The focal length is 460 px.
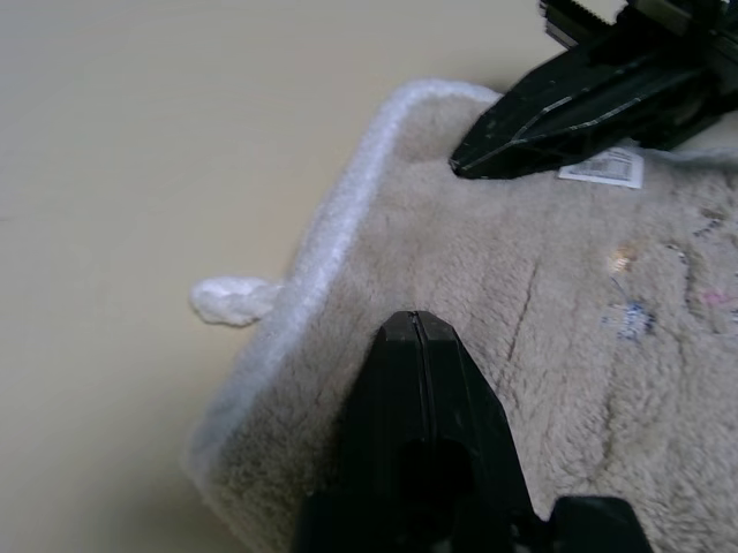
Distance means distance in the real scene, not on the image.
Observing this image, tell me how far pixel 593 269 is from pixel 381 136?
10.6 centimetres

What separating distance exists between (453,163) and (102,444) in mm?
167

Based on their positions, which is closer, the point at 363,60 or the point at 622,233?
the point at 622,233

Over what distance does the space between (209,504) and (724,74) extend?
20.0 centimetres

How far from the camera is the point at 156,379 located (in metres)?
0.143

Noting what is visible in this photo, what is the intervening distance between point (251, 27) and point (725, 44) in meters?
0.235

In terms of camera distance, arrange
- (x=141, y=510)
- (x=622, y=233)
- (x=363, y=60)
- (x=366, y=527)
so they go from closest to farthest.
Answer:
(x=366, y=527), (x=141, y=510), (x=622, y=233), (x=363, y=60)

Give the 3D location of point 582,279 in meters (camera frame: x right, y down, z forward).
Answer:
(0.081, 0.000, 0.172)

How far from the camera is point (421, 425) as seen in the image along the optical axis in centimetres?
10.4

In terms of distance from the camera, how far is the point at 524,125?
155mm

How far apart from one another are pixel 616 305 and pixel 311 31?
0.731 feet

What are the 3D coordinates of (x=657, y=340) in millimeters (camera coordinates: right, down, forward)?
(101, 21, 158)

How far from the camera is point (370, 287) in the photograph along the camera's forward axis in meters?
0.167

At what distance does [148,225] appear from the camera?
0.589 feet

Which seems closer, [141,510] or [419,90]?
[141,510]

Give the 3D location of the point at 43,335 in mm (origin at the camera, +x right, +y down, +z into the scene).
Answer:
(-109, 19, 152)

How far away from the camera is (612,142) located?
0.183 meters

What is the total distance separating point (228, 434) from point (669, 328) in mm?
152

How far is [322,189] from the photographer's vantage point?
0.191 m

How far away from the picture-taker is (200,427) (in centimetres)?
13.6

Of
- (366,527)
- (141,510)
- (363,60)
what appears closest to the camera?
(366,527)

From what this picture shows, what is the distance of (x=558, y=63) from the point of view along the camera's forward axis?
0.531ft

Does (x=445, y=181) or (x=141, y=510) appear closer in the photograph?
(x=141, y=510)
